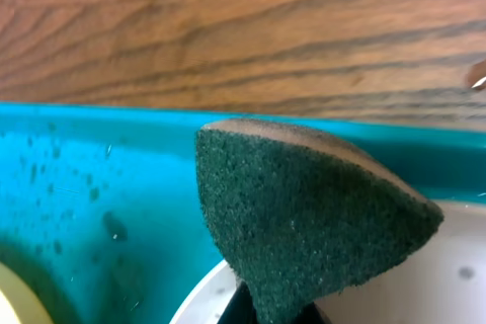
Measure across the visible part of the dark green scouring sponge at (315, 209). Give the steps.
True size ≈ 4.3 cm
Endpoints: (263, 121), (359, 284)
Apparent size = √((359 - 263)² + (284 - 121)²) = 189 px
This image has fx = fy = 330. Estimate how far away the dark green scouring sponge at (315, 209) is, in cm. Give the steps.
Distance from the camera = focal length · true size / apparent size = 330 · 4.3 / 189 = 7.5 cm
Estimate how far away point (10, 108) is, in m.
0.178
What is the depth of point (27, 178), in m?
0.185
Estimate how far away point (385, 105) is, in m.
0.116
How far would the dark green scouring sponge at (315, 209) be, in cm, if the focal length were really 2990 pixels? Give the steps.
Distance from the camera = focal length · true size / apparent size = 2990 · 4.3 / 189 = 68.0 cm
